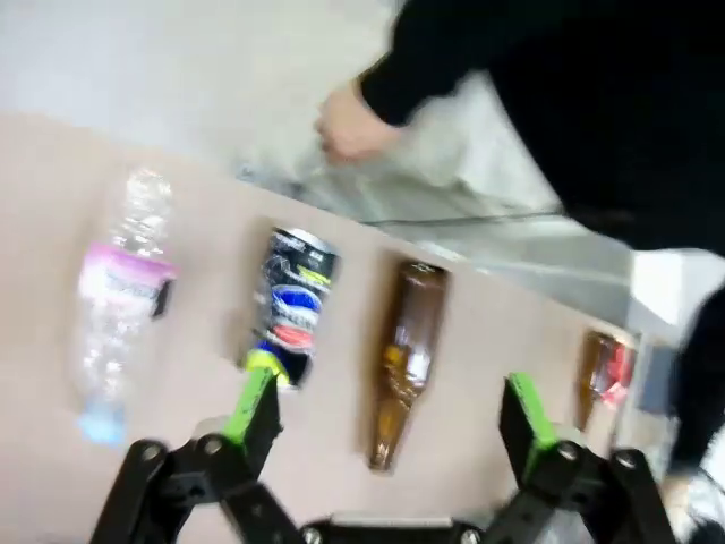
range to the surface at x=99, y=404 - 21.1 centimeters.
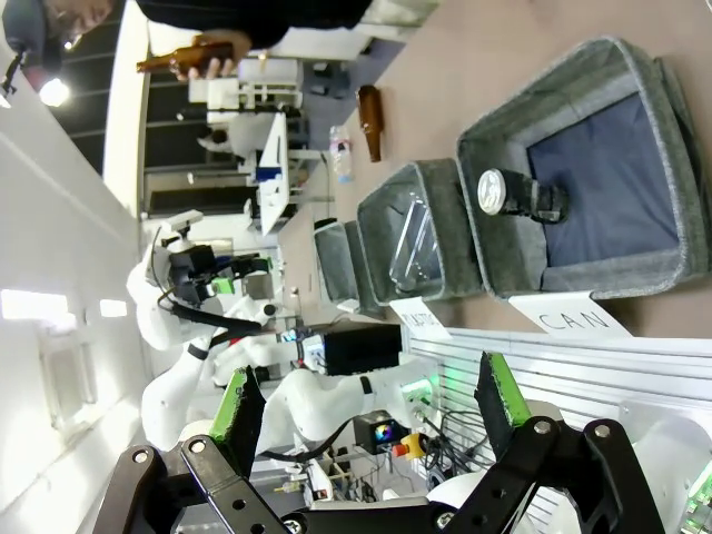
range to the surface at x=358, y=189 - 113.2 centimeters.
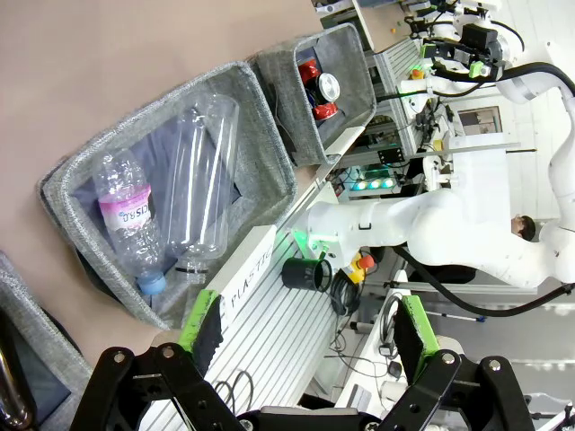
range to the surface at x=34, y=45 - 25.4 centimeters.
